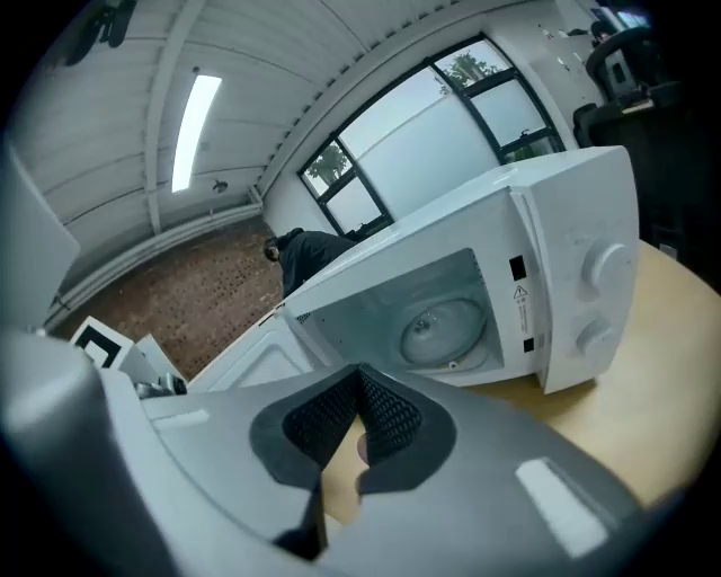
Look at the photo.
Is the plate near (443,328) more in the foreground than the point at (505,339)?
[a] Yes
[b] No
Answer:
[b]
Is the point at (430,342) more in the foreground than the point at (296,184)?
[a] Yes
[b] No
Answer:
[a]
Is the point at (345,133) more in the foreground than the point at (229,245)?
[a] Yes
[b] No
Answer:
[a]
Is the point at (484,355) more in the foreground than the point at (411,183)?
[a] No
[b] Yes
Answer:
[b]
